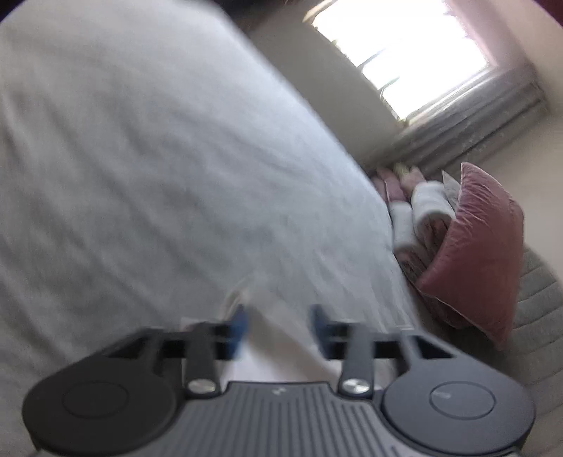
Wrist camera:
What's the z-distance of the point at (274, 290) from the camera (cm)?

25.0 cm

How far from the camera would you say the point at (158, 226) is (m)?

0.181 m

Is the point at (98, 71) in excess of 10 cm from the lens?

yep

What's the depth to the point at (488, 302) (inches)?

23.2 in

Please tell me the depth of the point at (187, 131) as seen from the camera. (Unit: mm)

269 mm

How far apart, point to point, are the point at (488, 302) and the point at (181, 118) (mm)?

864 mm

